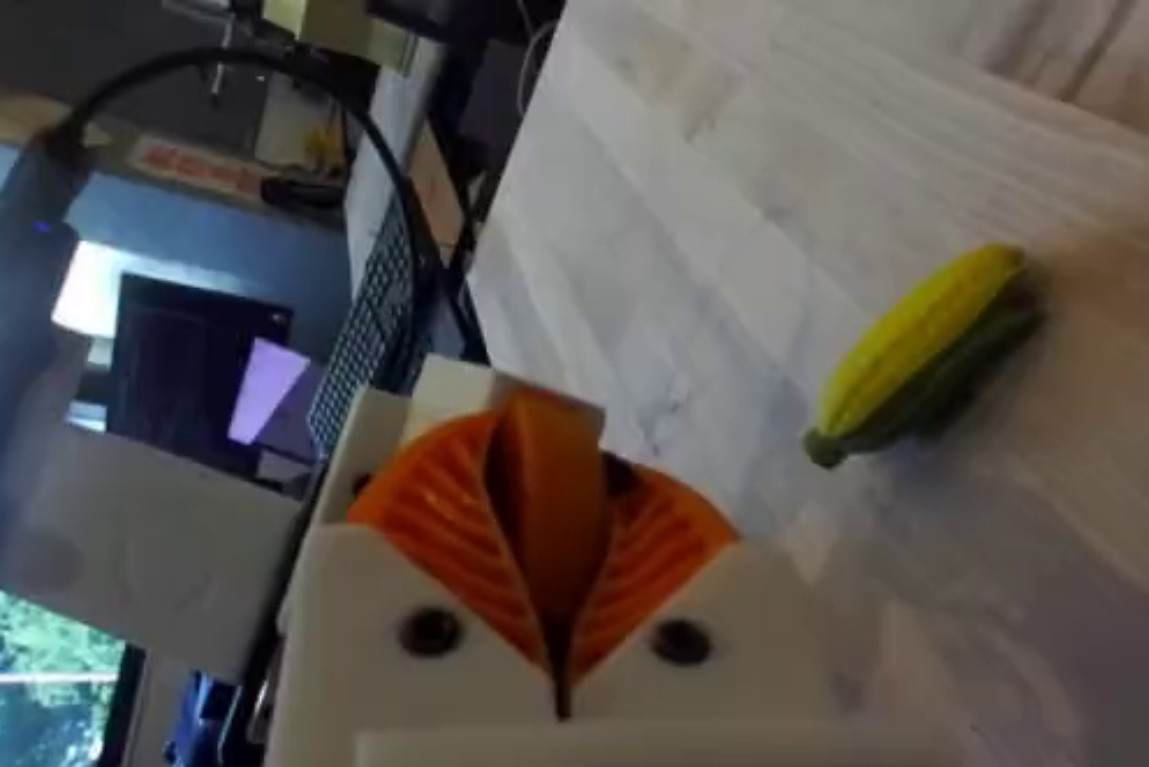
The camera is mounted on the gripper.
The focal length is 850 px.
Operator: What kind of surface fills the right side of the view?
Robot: It is a pale, whitish surface with a wood-grain look.
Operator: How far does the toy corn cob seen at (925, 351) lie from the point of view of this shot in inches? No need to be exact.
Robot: 10 inches
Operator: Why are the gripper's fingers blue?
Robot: They aren't blue; the gripper's fingers are orange.
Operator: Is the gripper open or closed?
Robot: The gripper looks closed, with its orange fingers together.
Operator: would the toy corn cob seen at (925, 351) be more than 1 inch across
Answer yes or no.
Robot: yes
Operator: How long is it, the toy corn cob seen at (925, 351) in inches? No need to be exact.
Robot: 4 inches
